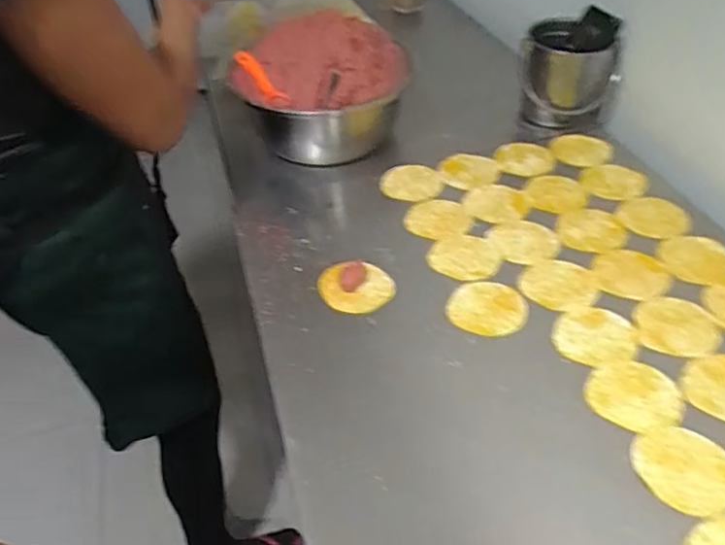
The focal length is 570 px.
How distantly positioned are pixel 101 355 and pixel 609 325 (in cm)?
69.5

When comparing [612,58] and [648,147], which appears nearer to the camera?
[612,58]

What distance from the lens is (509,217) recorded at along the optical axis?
30.37 inches

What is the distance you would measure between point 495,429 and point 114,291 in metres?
0.511

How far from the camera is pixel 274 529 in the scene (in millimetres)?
1235

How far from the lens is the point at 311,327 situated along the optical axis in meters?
0.659

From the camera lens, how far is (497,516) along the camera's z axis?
500 mm

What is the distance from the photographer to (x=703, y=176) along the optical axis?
3.115ft

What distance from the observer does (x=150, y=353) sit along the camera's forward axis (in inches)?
32.63

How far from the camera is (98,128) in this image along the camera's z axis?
597 mm

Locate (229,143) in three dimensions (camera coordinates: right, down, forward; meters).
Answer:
(-0.290, -0.281, 1.225)

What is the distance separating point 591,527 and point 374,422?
0.684 feet

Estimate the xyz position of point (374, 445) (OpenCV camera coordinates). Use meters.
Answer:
(0.011, 0.166, 0.554)

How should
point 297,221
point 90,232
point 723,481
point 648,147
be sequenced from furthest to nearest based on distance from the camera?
point 648,147
point 297,221
point 90,232
point 723,481

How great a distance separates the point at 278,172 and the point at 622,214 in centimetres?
50.6

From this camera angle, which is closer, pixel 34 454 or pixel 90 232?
pixel 90 232

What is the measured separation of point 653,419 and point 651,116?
593 millimetres

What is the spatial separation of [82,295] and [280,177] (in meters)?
0.346

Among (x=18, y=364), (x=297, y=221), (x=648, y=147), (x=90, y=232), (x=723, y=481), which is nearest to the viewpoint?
(x=723, y=481)

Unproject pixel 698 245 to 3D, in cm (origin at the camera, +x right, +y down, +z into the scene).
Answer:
(41.0, -3.4, 71.2)

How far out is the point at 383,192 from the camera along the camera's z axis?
81.8 centimetres

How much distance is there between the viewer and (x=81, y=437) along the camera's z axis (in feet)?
5.311
